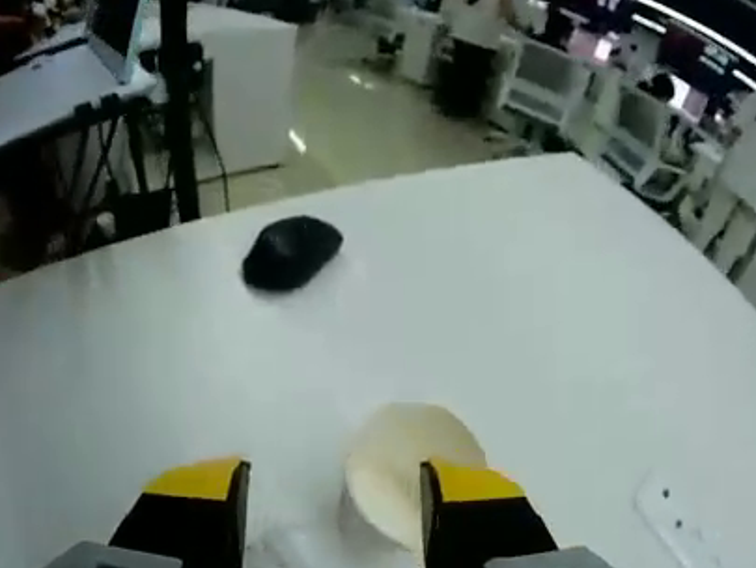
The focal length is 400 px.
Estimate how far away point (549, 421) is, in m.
0.261
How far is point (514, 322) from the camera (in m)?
0.338
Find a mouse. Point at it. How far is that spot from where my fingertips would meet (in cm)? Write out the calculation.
Where the fingertips would meet: at (358, 437), depth ≈ 12.8 cm
Mouse: at (292, 249), depth ≈ 33.0 cm
Ahead = object depth − fingertip depth = 33.0 − 12.8 = 20.2 cm
Right of the fingertips ≈ -3.9 cm
Down from the fingertips ≈ -7.8 cm
Distance = √(ahead² + right² + down²) = √(20.2² + (-3.9)² + (-7.8)²) = 22.0 cm
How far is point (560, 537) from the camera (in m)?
0.190
